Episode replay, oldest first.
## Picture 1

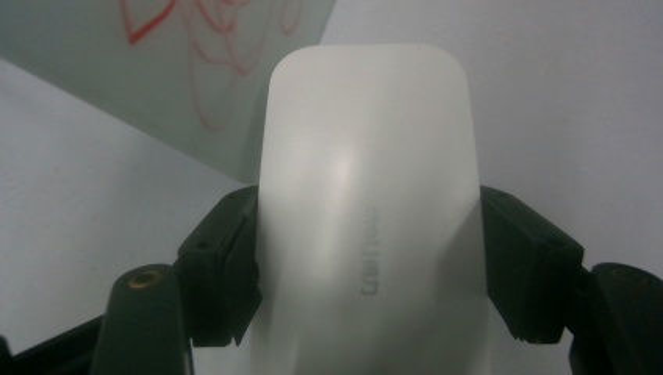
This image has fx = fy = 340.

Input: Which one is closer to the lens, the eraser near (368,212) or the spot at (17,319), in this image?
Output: the eraser near (368,212)
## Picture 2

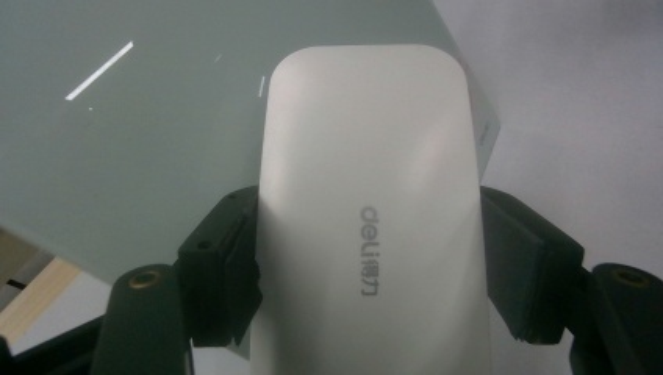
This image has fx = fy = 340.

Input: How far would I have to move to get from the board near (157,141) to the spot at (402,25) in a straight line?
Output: 14.0 cm
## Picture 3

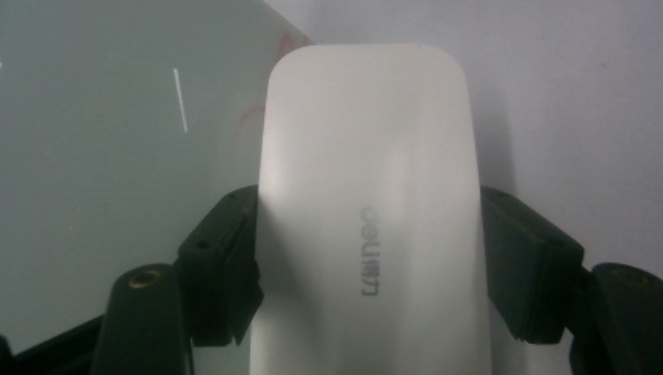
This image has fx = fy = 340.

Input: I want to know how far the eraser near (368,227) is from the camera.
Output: 8.0 cm
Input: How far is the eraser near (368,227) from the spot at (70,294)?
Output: 6.7 cm
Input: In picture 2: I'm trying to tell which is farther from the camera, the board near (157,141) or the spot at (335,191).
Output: the board near (157,141)
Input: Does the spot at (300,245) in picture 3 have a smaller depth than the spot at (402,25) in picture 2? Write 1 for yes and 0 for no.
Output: 1
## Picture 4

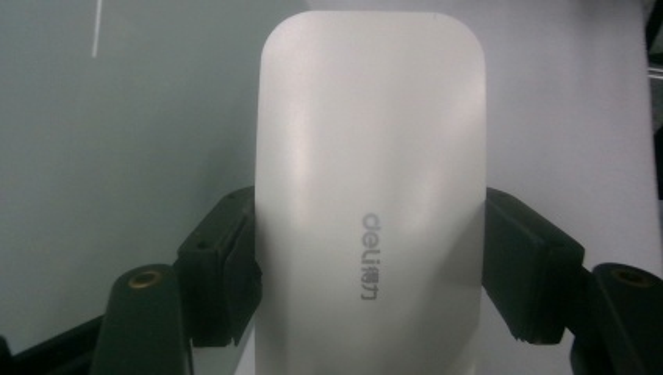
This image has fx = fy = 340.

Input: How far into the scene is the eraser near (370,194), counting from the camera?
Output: 8.2 cm
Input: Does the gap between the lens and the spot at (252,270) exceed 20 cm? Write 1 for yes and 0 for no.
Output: 0
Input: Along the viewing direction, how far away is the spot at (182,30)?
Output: 12.7 cm
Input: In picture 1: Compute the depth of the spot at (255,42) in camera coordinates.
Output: 11.1 cm
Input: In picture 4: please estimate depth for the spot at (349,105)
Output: 8.4 cm
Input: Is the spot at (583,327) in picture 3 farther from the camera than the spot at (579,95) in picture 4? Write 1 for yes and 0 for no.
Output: 0
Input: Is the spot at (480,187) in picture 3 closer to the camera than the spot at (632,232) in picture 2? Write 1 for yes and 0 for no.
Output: 1
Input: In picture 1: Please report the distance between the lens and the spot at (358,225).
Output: 8.0 cm
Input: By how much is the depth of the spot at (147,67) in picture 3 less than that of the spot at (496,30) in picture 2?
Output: 23.5 cm
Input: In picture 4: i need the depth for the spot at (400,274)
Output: 8.1 cm
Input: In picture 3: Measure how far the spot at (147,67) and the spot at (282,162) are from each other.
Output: 4.8 cm
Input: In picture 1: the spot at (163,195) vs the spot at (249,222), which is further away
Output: the spot at (163,195)
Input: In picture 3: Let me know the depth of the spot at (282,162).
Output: 8.6 cm
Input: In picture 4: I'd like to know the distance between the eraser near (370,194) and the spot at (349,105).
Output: 2.3 cm
